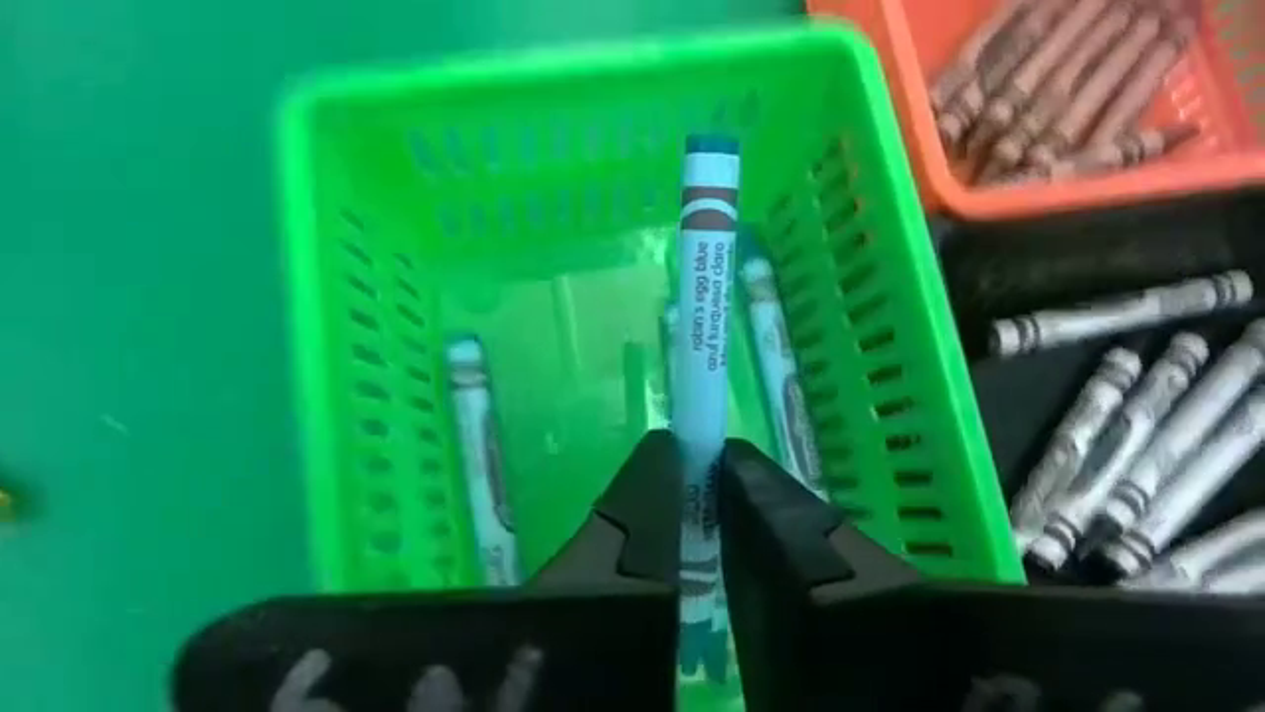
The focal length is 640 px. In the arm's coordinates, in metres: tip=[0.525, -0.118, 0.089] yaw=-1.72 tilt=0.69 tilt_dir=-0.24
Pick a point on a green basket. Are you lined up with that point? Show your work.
Green basket: pixel (481, 171)
Going straight down, the gripper lands at: (654, 513)
Gap right in the picture ~ -0.048 m
Gap up in the picture ~ 0.078 m
Picture right, in the arm's axes = (cos(yaw), sin(yaw)) = (cos(-1.72), sin(-1.72)) = (-0.149, -0.989)
Picture up, in the arm's axes = (-sin(yaw), cos(yaw)) = (0.989, -0.149)
Move = gap right * picture right + gap up * picture up = -0.048 * (-0.149, -0.989) + 0.078 * (0.989, -0.149) = (0.084, 0.036) m
Goal = tip + move = (0.525, -0.118) + (0.084, 0.036) = (0.609, -0.082) m
Length of the move = sqrt(0.084**2 + 0.036**2) = 0.091 m
Lined up (within 0.02 m)? 0.091 >= 0.02, so no
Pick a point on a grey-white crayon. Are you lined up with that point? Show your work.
Grey-white crayon: pixel (1117, 447)
Going straight down, the gripper lands at: (654, 513)
Gap right in the picture ~ 0.139 m
Gap up in the picture ~ 0.019 m
Picture right, in the arm's axes = (cos(yaw), sin(yaw)) = (cos(-1.72), sin(-1.72)) = (-0.149, -0.989)
Picture up, in the arm's axes = (-sin(yaw), cos(yaw)) = (0.989, -0.149)
Move = gap right * picture right + gap up * picture up = 0.139 * (-0.149, -0.989) + 0.019 * (0.989, -0.149) = (-0.002, -0.140) m
Goal = tip + move = (0.525, -0.118) + (-0.002, -0.140) = (0.523, -0.258) m
Length of the move = sqrt((-0.002)**2 + (-0.140)**2) = 0.140 m
Lined up (within 0.02 m)? 0.140 >= 0.02, so no
